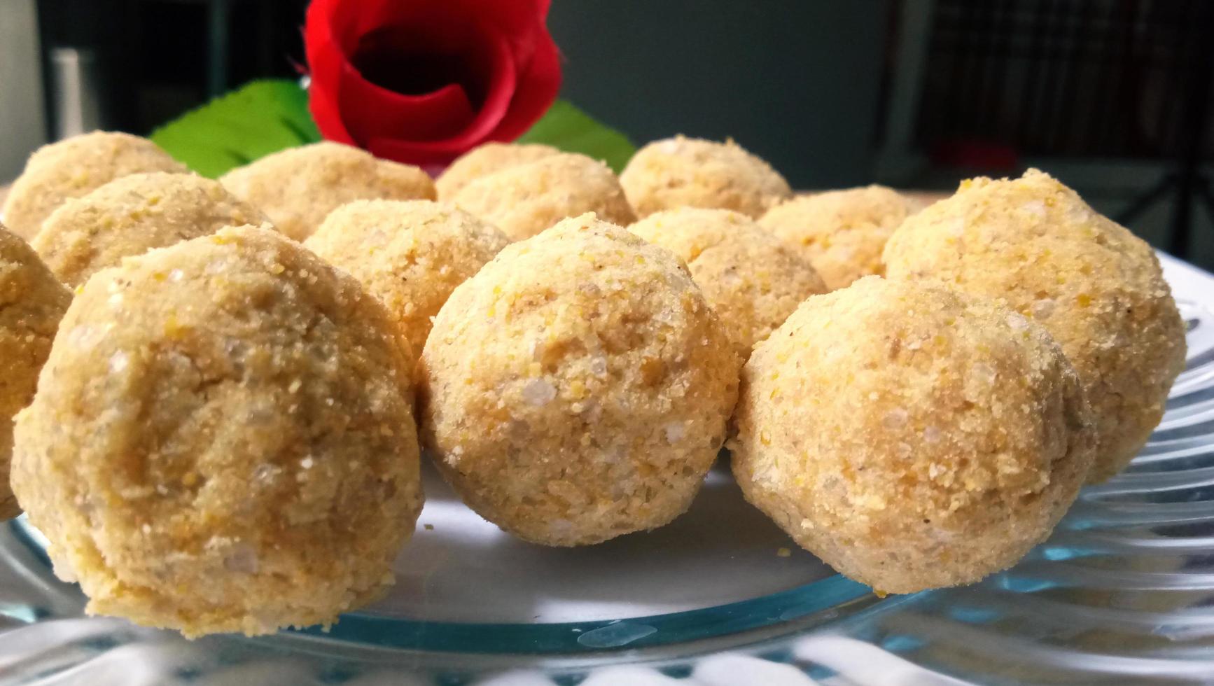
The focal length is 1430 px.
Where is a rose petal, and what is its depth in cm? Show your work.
Pixel: (471, 130)
Edges: (388, 158), (514, 74)
Size in pixels = √((514 - 388)² + (158 - 74)²) = 151 px
Real size ≈ 2.9 cm
Distance from the camera = focal length · real size / size in pixels = 1430 · 2.9 / 151 = 27.5 cm
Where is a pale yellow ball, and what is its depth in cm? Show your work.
Pixel: (223, 439)
Edges: (118, 613), (325, 267)
Size in pixels = √((325 - 118)² + (613 - 267)²) = 403 px
Real size ≈ 4.3 cm
Distance from the camera = focal length · real size / size in pixels = 1430 · 4.3 / 403 = 15.3 cm
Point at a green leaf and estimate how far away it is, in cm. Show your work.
Pixel: (239, 127)
Edges: (162, 147), (307, 108)
Size in pixels = √((307 - 162)² + (147 - 108)²) = 150 px
Real size ≈ 3.1 cm
Distance from the camera = focal length · real size / size in pixels = 1430 · 3.1 / 150 = 29.6 cm
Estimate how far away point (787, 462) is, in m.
0.166
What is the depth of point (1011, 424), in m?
0.161
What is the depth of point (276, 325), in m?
0.157
